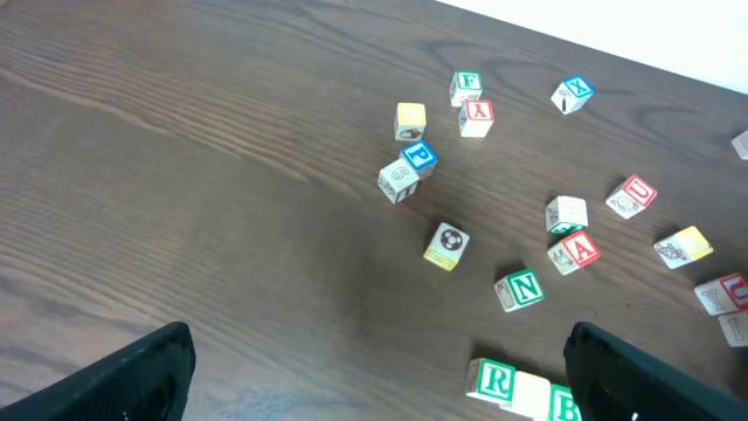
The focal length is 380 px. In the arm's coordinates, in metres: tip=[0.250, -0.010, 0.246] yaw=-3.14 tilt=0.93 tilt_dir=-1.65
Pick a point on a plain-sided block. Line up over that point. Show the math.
Plain-sided block: at (448, 244)
Spot straight below the gripper: (340, 385)
Offset right in the image ~ 0.092 m
Offset up in the image ~ 0.119 m
Image right, in the arm's axes = (cos(yaw), sin(yaw)) = (cos(-3.14), sin(-3.14)) = (-1.000, -0.002)
Image up, in the arm's axes = (-sin(yaw), cos(yaw)) = (0.002, -1.000)
Move = offset right * image right + offset up * image up = 0.092 * (-1.000, -0.002) + 0.119 * (0.002, -1.000) = (-0.092, -0.119) m
Goal = tip + move = (0.250, -0.010) + (-0.092, -0.119) = (0.158, -0.129) m
Distance to move = sqrt((-0.092)**2 + (-0.119)**2) = 0.150 m
Lined up before the move (within 0.02 m)? 0.150 >= 0.02, so no
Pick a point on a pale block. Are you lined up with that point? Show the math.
Pale block: at (399, 179)
Spot straight below the gripper: (340, 385)
Offset right in the image ~ 0.047 m
Offset up in the image ~ 0.187 m
Image right, in the arm's axes = (cos(yaw), sin(yaw)) = (cos(-3.14), sin(-3.14)) = (-1.000, -0.002)
Image up, in the arm's axes = (-sin(yaw), cos(yaw)) = (0.002, -1.000)
Move = offset right * image right + offset up * image up = 0.047 * (-1.000, -0.002) + 0.187 * (0.002, -1.000) = (-0.047, -0.187) m
Goal = tip + move = (0.250, -0.010) + (-0.047, -0.187) = (0.203, -0.197) m
Distance to move = sqrt((-0.047)**2 + (-0.187)**2) = 0.193 m
Lined up (within 0.02 m)? 0.193 >= 0.02, so no
